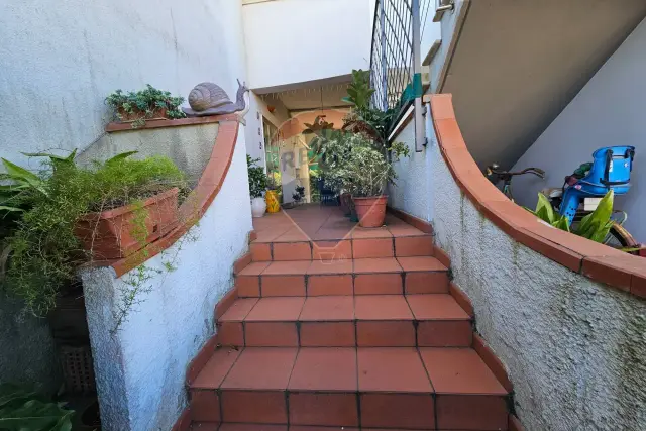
The vector from the large plant pot @ 127,226 to the terracotta tiled step @ 346,322 has a length of 1.14 m.
In this image, the depth of the snail shell @ 207,97 is roughly 2.34 m.
At full length, the terracotta tiled step @ 346,322 measures close to 1.36 m.
The longest measurement of the snail ornament @ 216,101 is around 0.43 m.
